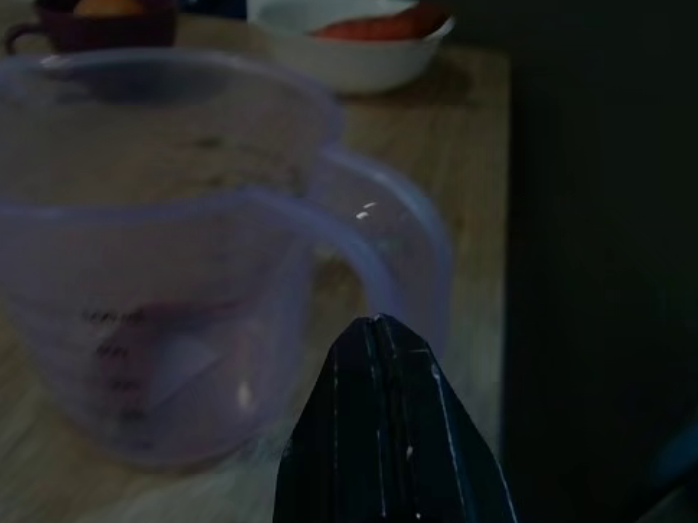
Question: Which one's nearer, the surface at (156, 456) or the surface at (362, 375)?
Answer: The surface at (362, 375) is the nearer one.

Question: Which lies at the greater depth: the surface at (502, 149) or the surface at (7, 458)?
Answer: The surface at (502, 149) is more distant.

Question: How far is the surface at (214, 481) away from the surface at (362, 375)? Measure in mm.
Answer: approx 122 millimetres

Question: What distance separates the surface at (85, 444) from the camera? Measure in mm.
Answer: 188 millimetres from the camera.

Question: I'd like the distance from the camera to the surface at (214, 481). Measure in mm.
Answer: About 182 millimetres from the camera.

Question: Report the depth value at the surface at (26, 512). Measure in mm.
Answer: About 167 millimetres.

